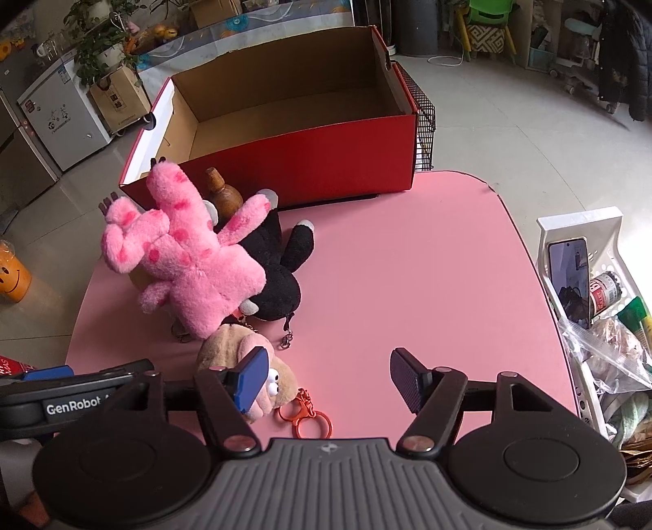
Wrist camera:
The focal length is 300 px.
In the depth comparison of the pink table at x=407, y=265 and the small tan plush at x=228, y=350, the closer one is the small tan plush.
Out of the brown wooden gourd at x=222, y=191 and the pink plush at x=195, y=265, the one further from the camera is the brown wooden gourd.
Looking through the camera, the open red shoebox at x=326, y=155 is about 27.1 cm away.
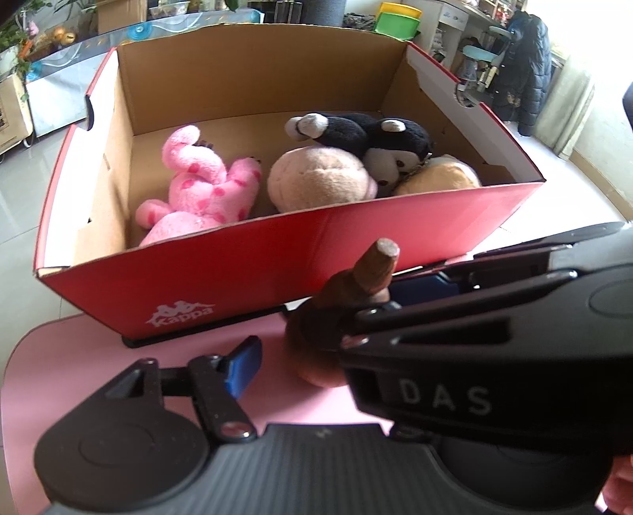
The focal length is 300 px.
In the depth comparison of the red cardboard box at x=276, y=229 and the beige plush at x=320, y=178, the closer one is the red cardboard box.
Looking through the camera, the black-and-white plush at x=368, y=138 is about 20.6 cm away.
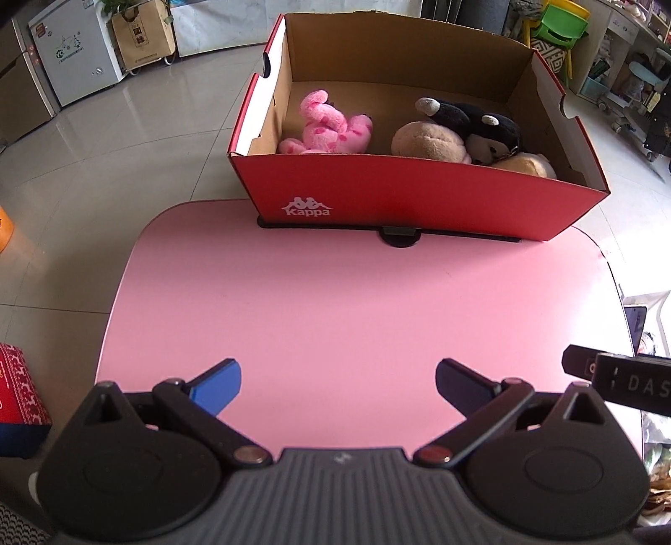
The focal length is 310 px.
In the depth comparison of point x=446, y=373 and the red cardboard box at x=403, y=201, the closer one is point x=446, y=373.
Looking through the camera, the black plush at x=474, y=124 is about 25.1 cm away.
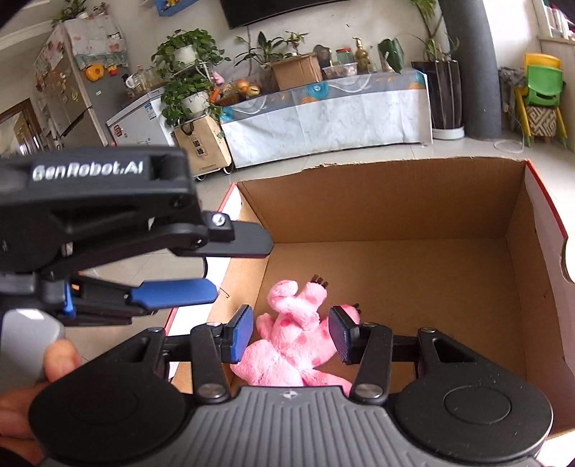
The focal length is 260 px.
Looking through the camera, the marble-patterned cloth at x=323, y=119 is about 131.2 cm away.
